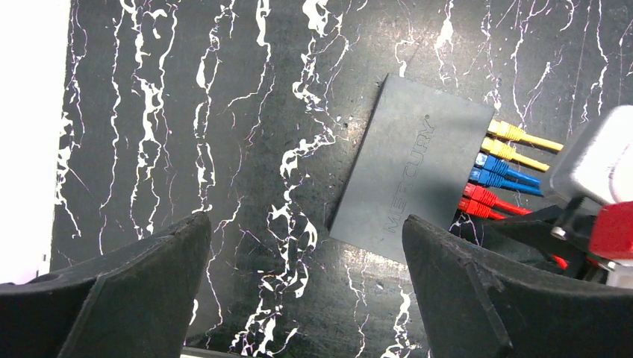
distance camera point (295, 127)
0.320 metres
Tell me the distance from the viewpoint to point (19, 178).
0.342 metres
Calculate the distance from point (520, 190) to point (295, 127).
0.224 metres
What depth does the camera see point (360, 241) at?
0.294 metres
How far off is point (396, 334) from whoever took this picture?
0.320 metres
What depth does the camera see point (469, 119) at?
0.283 metres
